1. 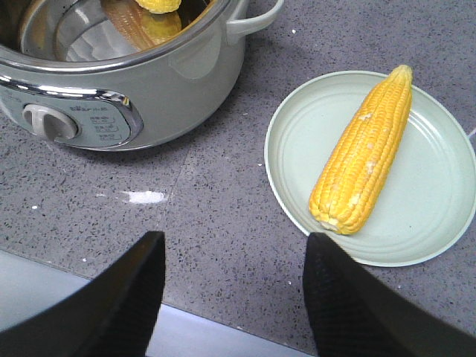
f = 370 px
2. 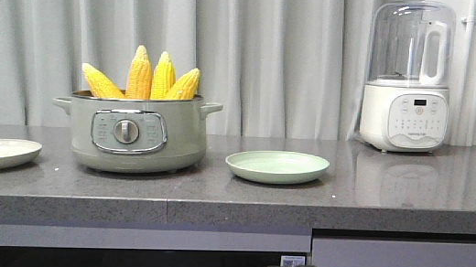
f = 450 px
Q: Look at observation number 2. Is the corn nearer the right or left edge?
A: left
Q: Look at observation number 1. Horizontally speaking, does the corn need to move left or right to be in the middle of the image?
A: left
